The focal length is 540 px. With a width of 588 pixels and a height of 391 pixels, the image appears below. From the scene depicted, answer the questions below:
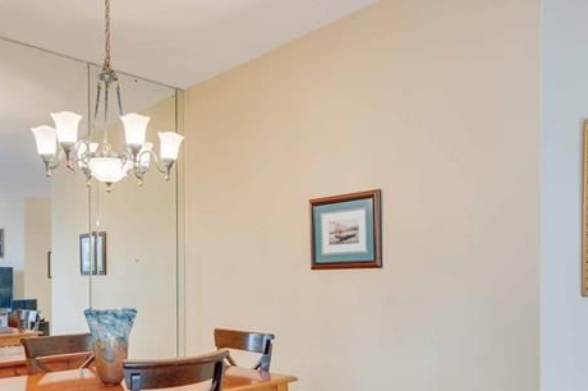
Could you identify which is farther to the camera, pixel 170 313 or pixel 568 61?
pixel 170 313

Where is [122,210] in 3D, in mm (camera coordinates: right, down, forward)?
(-1617, 150, 4921)

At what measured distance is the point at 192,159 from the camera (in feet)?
16.2

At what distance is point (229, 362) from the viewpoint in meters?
2.67

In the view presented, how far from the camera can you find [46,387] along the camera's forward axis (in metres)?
2.19

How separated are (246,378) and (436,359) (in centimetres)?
118

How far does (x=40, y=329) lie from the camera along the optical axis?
443 centimetres

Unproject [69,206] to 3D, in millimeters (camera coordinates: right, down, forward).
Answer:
(-2092, 110, 4844)

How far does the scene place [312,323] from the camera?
12.5 ft

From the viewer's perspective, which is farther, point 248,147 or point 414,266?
point 248,147

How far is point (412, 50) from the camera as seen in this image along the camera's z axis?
3503 millimetres

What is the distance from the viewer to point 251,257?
4290 millimetres

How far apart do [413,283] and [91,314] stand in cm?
191

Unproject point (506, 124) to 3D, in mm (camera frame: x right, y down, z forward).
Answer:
(1081, -336, 3074)

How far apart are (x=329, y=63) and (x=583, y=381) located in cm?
247

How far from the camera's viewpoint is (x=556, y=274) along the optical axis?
286 cm

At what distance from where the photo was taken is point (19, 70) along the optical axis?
4.10 metres

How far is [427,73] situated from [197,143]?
221 cm

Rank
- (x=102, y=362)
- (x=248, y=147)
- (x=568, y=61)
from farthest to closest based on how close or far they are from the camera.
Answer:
(x=248, y=147)
(x=568, y=61)
(x=102, y=362)

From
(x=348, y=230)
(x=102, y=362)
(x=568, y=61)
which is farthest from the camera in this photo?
(x=348, y=230)

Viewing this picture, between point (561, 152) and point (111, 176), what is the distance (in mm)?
2265

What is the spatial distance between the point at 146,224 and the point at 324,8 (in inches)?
95.2

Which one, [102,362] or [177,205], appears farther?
[177,205]
